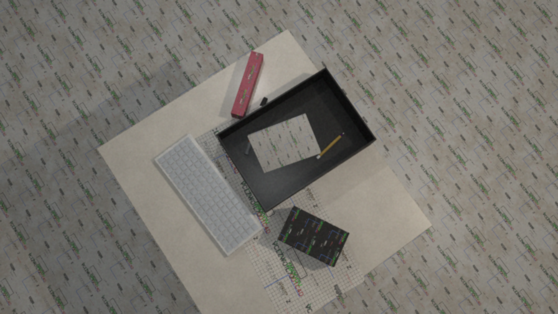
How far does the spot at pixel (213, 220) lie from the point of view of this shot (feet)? 4ft
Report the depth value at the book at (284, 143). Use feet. 4ft
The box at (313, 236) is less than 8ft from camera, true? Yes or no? yes
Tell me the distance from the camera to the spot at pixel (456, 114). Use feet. 7ft
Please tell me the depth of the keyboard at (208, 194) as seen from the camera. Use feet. 4ft
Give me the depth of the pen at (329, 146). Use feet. 4ft
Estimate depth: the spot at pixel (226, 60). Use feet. 7ft
